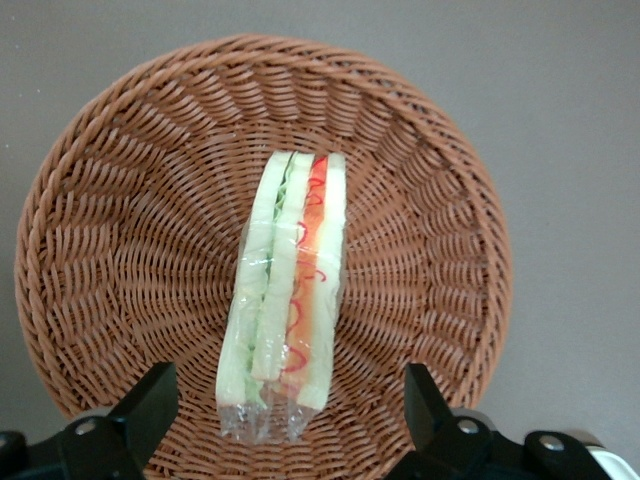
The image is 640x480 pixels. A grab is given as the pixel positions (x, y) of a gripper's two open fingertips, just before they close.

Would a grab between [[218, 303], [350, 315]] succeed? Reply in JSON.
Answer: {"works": true}

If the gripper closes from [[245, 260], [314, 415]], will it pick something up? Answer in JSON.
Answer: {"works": false, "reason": "slips"}

